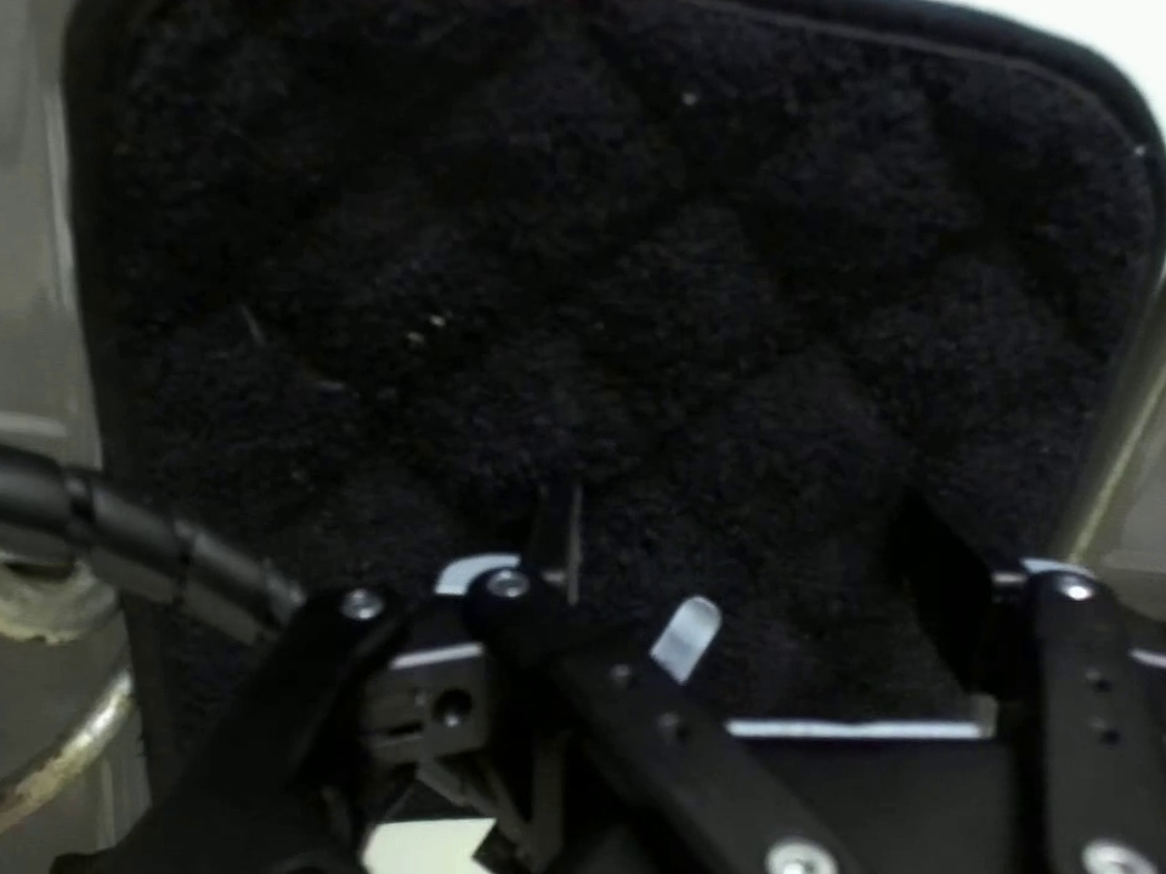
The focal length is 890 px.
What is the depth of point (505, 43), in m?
0.131
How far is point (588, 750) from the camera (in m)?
0.088
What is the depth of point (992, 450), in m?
0.158
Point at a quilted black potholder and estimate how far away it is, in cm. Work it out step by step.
Position in the image: (581, 304)
Edges: (90, 359), (1122, 359)
Apparent size = 1122 - 90 = 1032 px
Physical size: about 17.2 cm
Distance = focal length * physical size / apparent size = 890 * 17.2 / 1032 = 14.8 cm
